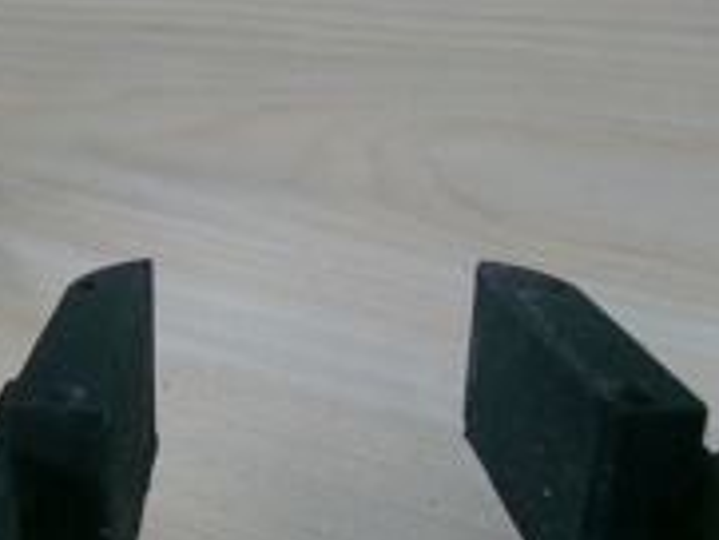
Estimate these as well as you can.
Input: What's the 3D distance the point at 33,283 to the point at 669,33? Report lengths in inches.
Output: ~6.7 in
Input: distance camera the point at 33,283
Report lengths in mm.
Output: I'd estimate 203 mm.
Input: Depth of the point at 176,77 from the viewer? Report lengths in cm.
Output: 24.3 cm or so.
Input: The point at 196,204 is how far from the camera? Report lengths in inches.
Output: The camera is 8.3 in from the point at 196,204.
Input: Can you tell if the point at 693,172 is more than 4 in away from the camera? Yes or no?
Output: yes
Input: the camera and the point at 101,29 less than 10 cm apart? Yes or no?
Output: no
